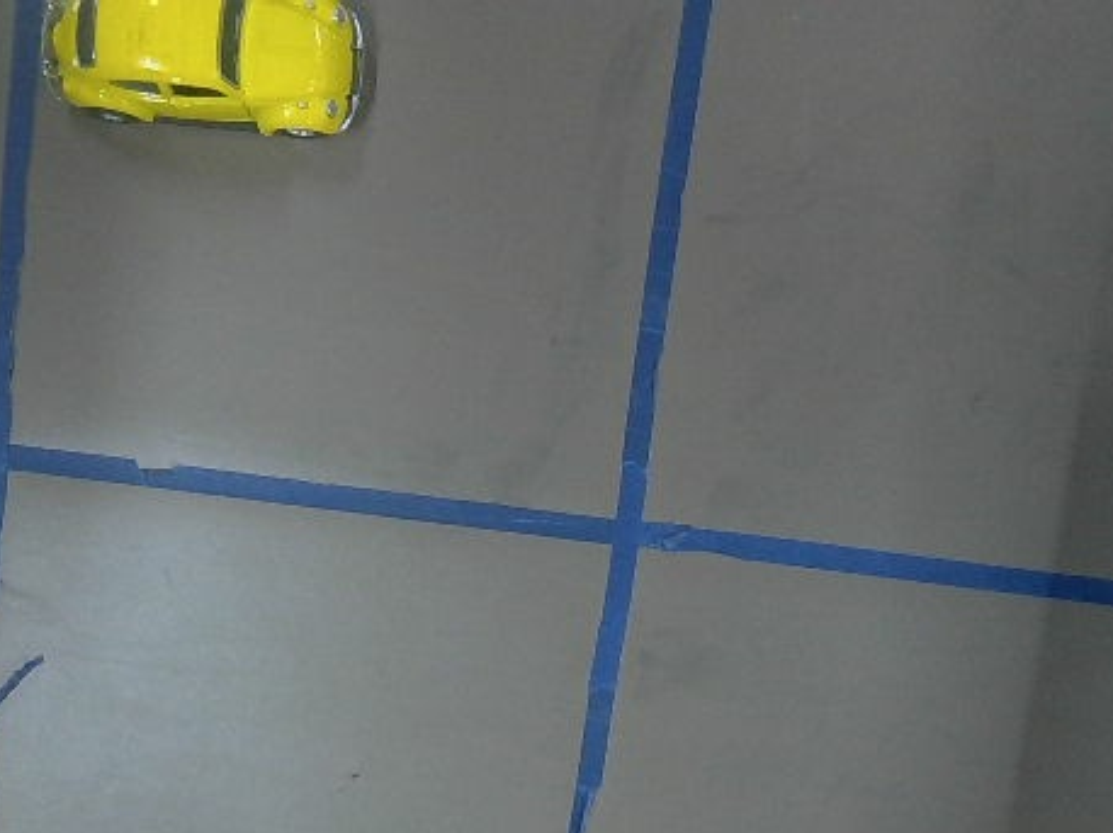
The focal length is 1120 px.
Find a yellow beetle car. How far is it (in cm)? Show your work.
Position in the image: (210, 61)
Opposite edges: (44, 68), (365, 68)
Size in the image = 365 − 44 = 321 px
True size ≈ 11.7 cm
Depth = focal length × true size / size in the image = 1120 × 11.7 / 321 = 40.8 cm
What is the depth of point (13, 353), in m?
0.430
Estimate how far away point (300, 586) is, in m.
0.439
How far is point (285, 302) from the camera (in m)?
0.425
